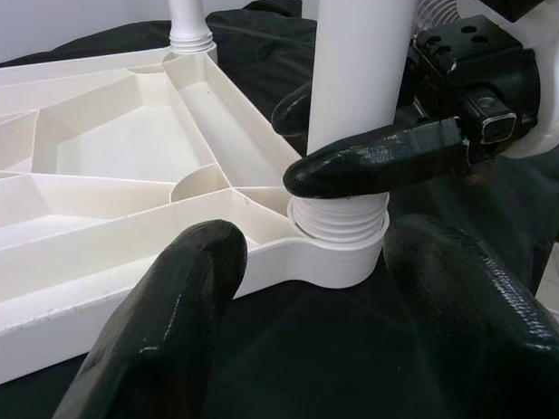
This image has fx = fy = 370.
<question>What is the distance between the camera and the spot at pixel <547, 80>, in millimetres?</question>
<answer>98</answer>
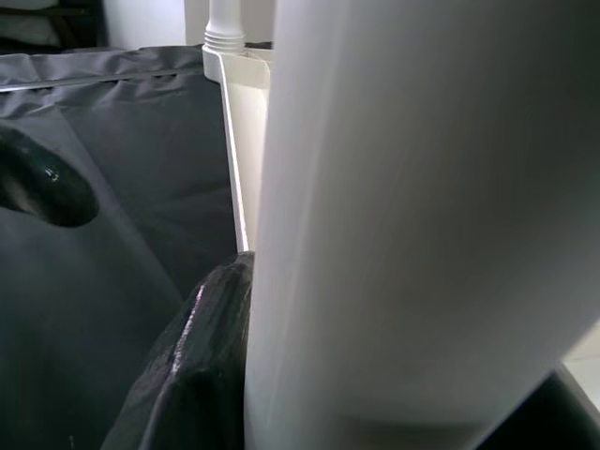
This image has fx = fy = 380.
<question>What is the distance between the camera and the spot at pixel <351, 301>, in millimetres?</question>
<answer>52</answer>
